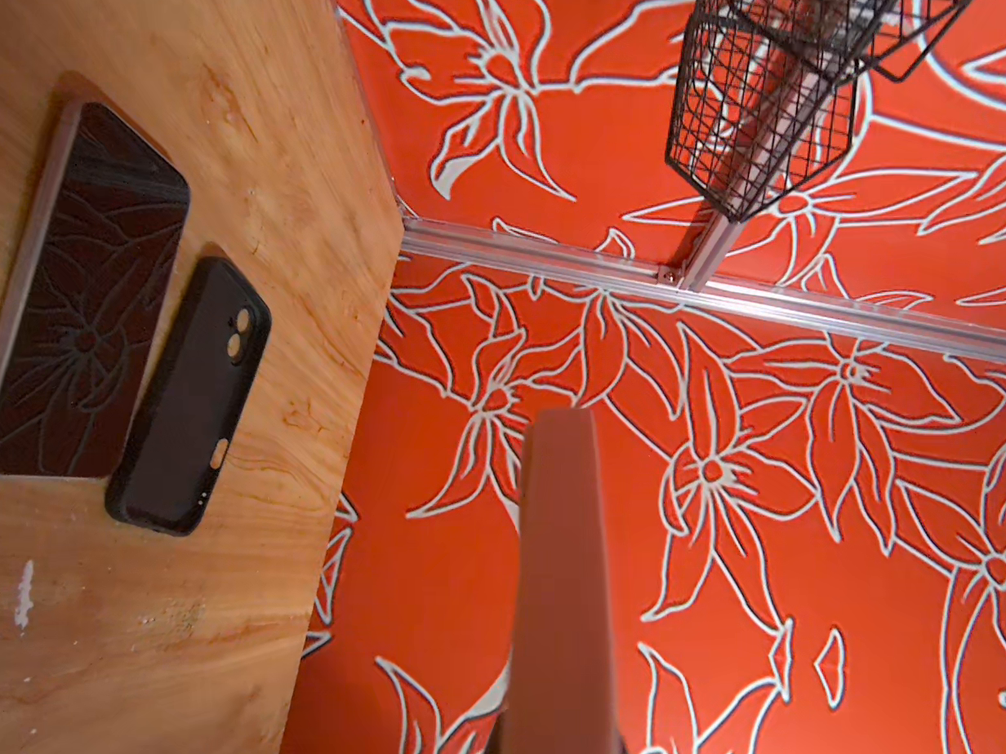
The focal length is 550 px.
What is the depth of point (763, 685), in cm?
67.4
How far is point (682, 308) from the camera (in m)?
0.78
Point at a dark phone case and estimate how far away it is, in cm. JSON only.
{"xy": [166, 476], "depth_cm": 31.3}
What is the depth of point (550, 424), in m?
0.10
